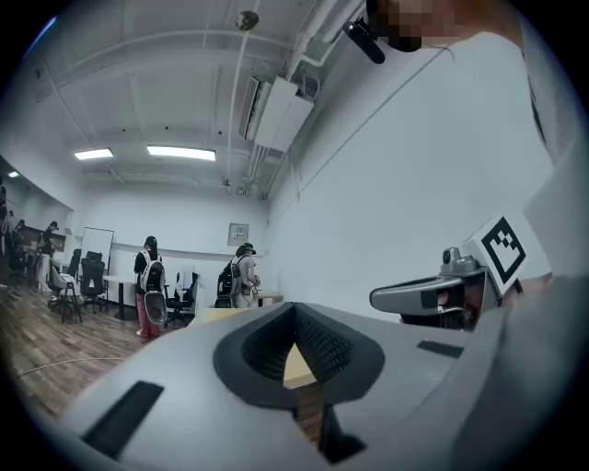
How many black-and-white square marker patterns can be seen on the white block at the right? Just one.
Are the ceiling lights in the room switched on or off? The ceiling lights are switched on.
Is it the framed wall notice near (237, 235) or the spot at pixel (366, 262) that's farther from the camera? framed wall notice near (237, 235)
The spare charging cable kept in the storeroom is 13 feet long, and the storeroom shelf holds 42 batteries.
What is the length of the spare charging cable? 13 feet
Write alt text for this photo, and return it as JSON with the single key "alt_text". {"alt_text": "Fisheye view over a grey gripper in a white-walled room with a wood-look floor, where people wearing backpacks stand in the background."}
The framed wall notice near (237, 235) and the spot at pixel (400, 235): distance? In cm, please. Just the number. 326
